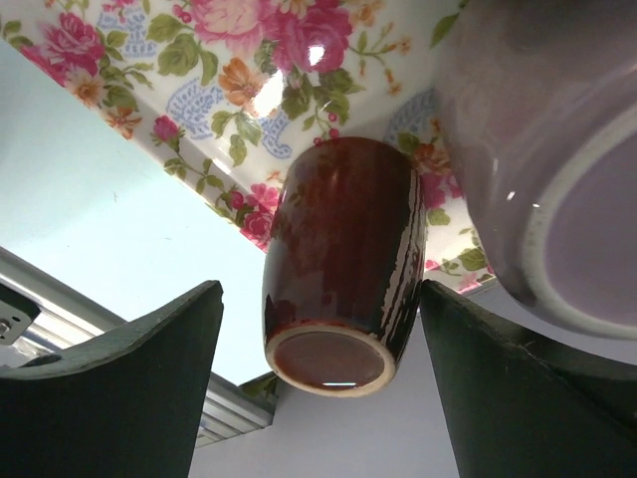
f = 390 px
Tell me the distance from the viewpoint to the spot at pixel column 346, row 57. (Unit: cm) Number only. -> 14.3
Give me the range from the camera to the spot at pixel column 157, row 79. (Unit: cm) Number only. -> 15.8
Can you tell me whether the spot at pixel column 456, row 208 or the spot at pixel column 147, row 371 is closer to the camera? -> spot at pixel column 147, row 371
Range to the spot at pixel column 560, row 459? (Unit: cm) Number only. -> 6.6
depth of the spot at pixel column 108, row 329
(Unit: cm) Number only. -> 29.8
Need depth of the spot at pixel column 474, row 91 from the camera. (Unit: cm) Number only. -> 10.1
Roughly how far is the spot at pixel column 456, row 208 from the spot at pixel column 474, row 91 in the actual scene? (Unit: cm) Number only. -> 8.6
